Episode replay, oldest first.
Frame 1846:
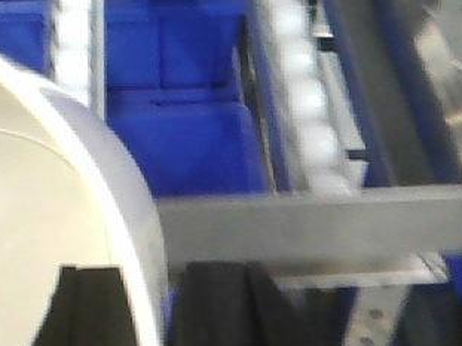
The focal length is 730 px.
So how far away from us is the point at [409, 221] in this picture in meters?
Roughly 0.438 m
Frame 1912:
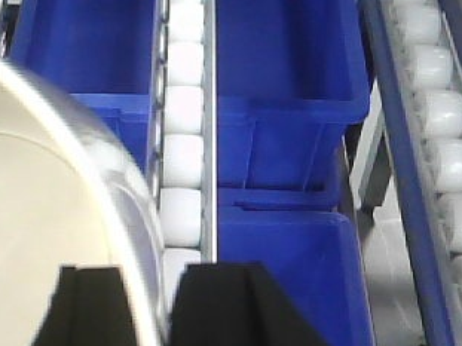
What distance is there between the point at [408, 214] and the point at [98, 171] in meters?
Roughly 0.328 m
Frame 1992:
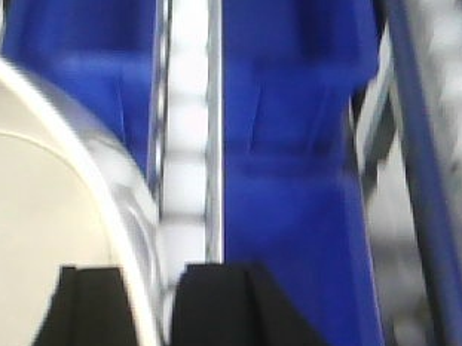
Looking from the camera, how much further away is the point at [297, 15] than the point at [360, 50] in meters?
Roughly 0.189 m
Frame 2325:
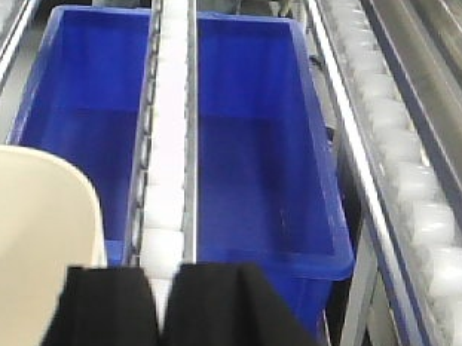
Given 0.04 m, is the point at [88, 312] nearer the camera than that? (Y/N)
N
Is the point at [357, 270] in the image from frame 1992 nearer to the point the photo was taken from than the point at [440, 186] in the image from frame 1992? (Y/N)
N
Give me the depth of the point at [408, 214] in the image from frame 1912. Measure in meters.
Roughly 0.419 m
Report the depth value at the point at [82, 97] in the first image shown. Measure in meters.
Roughly 0.449 m
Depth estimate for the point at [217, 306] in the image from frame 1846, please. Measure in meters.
Roughly 0.102 m
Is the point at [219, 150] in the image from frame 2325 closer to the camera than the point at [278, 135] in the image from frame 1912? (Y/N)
N
